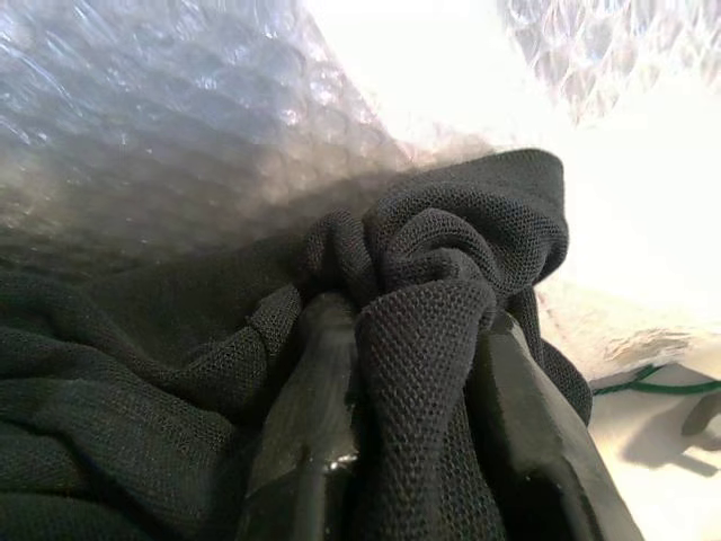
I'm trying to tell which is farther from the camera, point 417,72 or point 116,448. Point 417,72
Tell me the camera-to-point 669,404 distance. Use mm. ~401 millimetres
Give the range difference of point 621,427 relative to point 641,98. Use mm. ~293 millimetres
